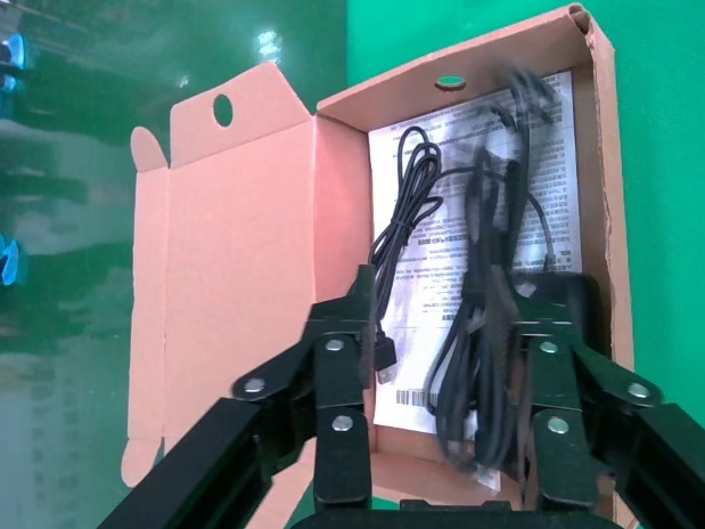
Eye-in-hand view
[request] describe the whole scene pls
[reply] An open cardboard box sits on a green surface with its lid folded out to the left. Inside are bundled black cables on top of a printed white sheet. Black gripper fingers reach in from the bottom of the view, and part of the right side is motion-blurred.
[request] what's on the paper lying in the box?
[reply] Lines of small dark printed text and a barcode
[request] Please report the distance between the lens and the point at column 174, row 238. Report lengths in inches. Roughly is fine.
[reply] ~16 inches
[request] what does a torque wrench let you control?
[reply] How tightly a fastener is turned
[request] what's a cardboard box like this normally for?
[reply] Packing, storing or shipping items
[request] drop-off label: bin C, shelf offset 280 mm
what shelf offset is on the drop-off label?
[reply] 280 mm
